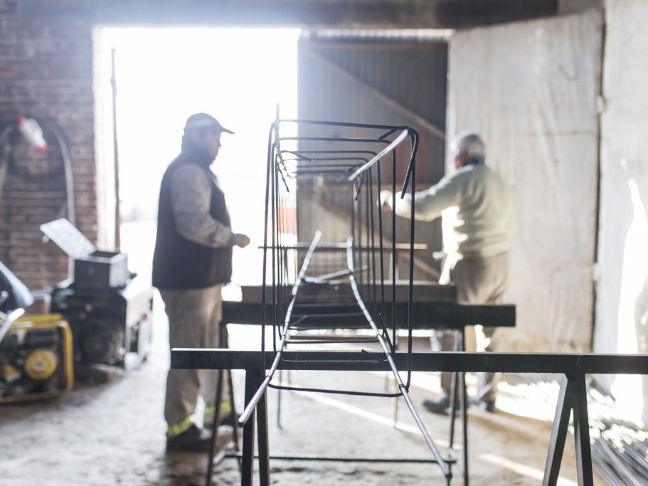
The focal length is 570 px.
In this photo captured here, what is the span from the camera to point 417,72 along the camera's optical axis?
5.79 metres

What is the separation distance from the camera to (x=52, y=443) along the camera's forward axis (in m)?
2.97

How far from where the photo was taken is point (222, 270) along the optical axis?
9.72 feet

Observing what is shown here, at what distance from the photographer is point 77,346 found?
12.9ft

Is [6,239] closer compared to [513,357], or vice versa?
[513,357]

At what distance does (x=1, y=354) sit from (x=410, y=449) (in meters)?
2.50

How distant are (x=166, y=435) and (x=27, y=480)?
0.65 metres

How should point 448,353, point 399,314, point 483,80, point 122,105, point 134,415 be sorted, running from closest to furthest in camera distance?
point 448,353
point 399,314
point 134,415
point 483,80
point 122,105

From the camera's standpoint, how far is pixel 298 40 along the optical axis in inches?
226

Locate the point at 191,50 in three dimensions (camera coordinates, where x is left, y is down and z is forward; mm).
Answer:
(2287, -3322, 9917)

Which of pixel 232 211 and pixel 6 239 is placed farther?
pixel 232 211

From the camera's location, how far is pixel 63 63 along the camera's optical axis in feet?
15.4

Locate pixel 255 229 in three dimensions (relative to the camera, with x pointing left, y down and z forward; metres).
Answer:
(1.27, -0.25, 10.65)

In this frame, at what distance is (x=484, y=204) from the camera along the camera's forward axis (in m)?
3.37

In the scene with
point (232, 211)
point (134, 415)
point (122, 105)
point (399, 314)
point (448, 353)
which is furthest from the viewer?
point (232, 211)

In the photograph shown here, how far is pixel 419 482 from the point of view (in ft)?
8.42

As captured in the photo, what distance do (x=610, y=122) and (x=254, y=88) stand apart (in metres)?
7.93

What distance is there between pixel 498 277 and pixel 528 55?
5.72 feet

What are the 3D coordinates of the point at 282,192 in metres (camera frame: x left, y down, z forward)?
(0.16, -0.20, 2.21)

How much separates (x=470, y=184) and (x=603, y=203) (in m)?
1.09

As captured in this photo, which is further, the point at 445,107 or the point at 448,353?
the point at 445,107

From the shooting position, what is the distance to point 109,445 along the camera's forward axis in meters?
2.95

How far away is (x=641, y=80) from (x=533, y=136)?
114cm
